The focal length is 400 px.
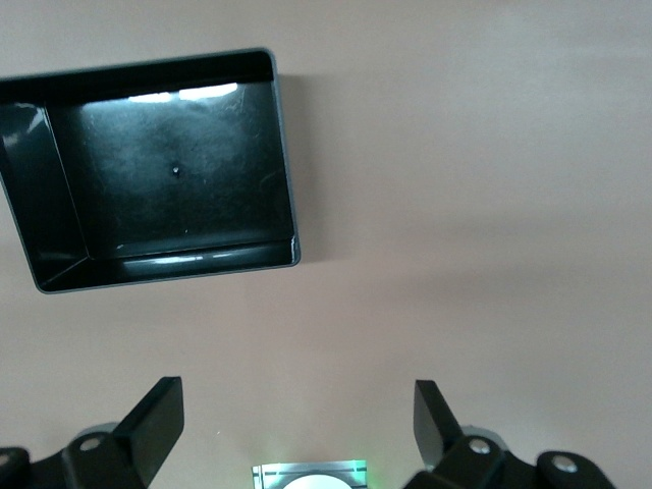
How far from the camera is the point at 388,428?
25.86 inches

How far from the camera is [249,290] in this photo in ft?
1.915

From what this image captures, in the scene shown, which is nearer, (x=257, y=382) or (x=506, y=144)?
(x=506, y=144)

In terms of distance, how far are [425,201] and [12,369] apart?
0.678 m

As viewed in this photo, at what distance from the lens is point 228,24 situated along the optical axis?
49.0cm

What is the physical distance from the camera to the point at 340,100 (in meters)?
0.516

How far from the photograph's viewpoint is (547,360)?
63.0 centimetres

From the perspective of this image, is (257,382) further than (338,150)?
Yes

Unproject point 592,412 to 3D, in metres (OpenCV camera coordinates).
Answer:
(0.446, 0.281, 0.660)

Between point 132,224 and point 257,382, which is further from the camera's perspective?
point 257,382

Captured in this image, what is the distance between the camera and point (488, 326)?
0.611 m

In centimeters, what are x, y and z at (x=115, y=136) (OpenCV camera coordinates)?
(-28.4, -14.7, 52.2)

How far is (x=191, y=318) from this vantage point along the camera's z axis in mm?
593

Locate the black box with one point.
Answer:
[281, 162]

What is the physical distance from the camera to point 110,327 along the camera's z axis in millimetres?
594

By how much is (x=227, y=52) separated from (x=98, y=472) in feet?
1.327

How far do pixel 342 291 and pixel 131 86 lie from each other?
395mm

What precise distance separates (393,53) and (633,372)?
2.072 feet
